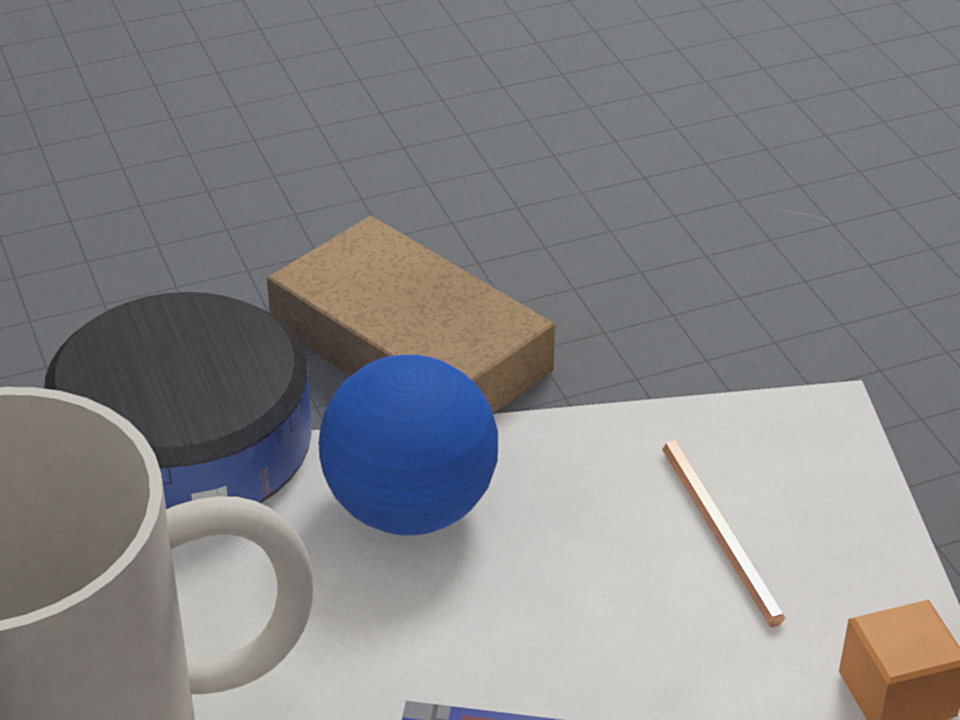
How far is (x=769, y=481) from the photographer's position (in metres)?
0.652

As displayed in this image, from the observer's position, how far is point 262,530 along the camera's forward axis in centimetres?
51.9

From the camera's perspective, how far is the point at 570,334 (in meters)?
0.710

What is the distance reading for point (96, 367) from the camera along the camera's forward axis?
640mm

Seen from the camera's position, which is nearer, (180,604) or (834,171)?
(180,604)

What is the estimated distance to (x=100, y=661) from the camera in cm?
48.7

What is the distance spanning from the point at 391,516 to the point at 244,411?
60 millimetres

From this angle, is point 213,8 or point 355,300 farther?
point 213,8

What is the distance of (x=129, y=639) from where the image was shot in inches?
19.40

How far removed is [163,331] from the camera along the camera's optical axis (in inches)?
25.76

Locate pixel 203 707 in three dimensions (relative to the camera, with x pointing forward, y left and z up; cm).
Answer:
(57.9, 8.1, -10.1)

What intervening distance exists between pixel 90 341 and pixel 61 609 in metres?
0.195

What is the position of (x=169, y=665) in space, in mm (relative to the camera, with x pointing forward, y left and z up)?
(519, 81, -80)

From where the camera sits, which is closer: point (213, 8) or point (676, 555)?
point (676, 555)

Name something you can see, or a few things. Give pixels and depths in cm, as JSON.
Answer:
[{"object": "can", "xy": [198, 390], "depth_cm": 63.2}, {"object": "mug", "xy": [132, 610], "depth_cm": 48.9}]

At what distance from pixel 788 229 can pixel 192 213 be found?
0.229m

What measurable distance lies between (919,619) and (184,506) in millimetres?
214

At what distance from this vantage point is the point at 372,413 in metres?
0.598
